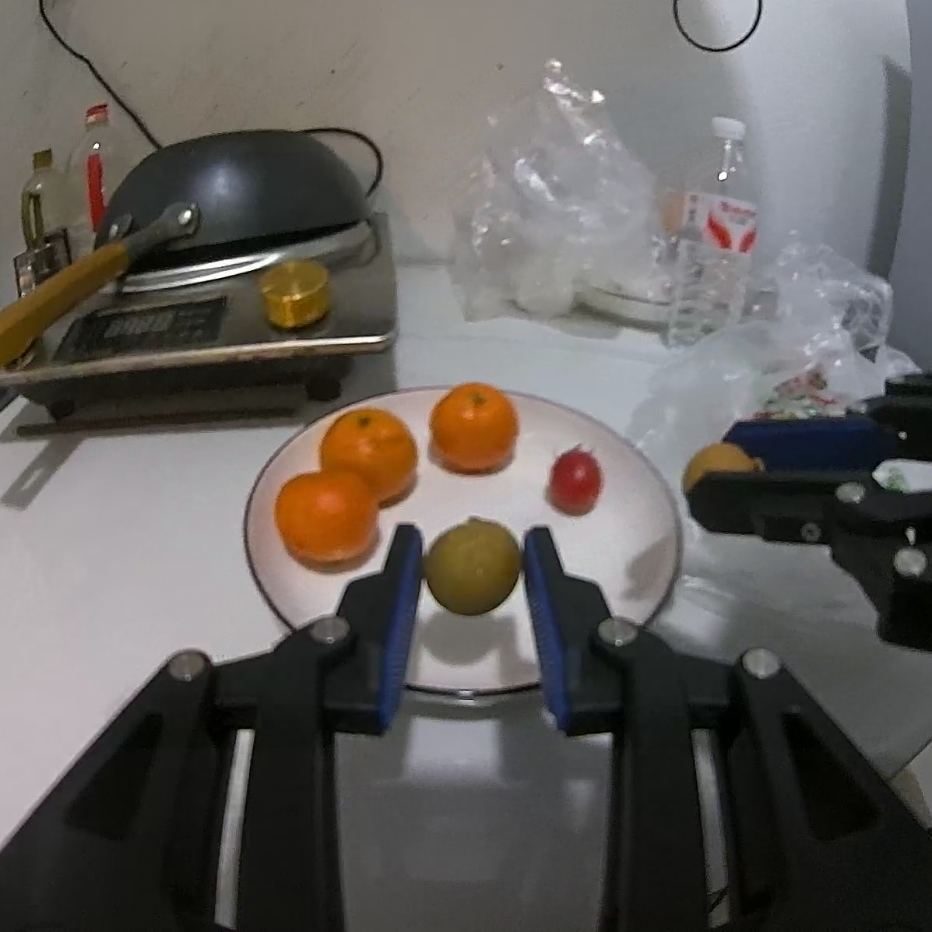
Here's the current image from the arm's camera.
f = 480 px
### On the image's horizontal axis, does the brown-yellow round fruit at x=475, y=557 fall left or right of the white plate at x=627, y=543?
Left.

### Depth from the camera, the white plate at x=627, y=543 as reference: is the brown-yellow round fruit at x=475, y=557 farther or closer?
Closer.

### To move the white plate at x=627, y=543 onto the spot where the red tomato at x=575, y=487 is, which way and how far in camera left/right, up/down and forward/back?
Left by 0.021 metres, up by 0.023 metres, forward by 0.014 metres.

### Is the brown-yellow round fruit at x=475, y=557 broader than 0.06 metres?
No.

